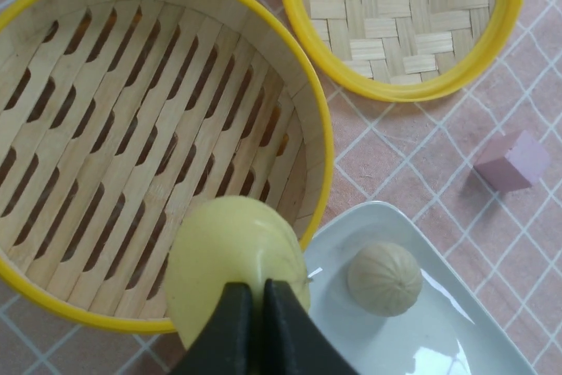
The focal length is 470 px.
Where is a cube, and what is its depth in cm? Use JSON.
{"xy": [513, 162], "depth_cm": 37.0}
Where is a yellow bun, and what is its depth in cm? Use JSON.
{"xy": [235, 246], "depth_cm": 11.9}
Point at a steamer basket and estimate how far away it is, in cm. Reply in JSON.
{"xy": [138, 107], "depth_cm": 30.0}
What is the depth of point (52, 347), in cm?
28.5
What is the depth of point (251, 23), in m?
0.31
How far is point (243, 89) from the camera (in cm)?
32.4
